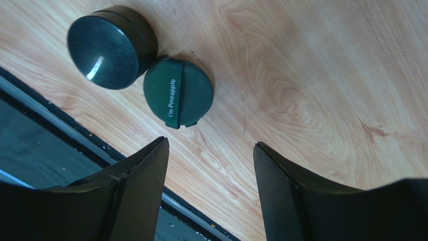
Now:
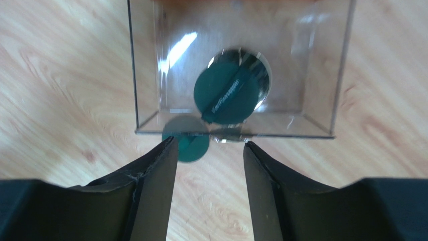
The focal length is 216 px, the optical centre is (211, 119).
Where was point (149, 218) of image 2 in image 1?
on the gripper
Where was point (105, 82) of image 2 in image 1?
out of view
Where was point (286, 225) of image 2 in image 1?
on the gripper
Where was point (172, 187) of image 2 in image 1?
on the gripper
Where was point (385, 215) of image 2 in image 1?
on the gripper
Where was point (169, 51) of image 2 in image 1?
out of view
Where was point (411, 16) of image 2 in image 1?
out of view
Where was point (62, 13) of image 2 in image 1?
out of view
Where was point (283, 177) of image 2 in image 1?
on the gripper
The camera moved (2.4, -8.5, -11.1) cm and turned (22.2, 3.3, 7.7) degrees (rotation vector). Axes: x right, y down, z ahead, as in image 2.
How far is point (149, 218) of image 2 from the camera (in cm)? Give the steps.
In image 1: it moves with the camera, so can't triangulate
Depth by eye ≈ 8.6 cm
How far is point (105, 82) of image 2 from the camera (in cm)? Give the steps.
In image 1: out of view, so can't triangulate
Depth by eye ≈ 23.4 cm
